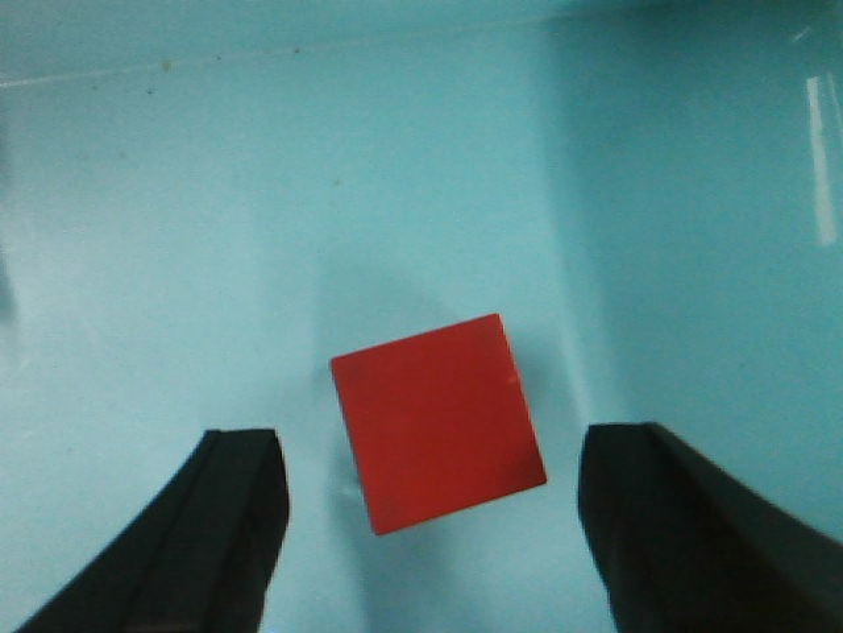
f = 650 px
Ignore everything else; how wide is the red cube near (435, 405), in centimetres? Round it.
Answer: About 4 centimetres.
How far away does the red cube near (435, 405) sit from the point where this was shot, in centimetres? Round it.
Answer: About 13 centimetres.
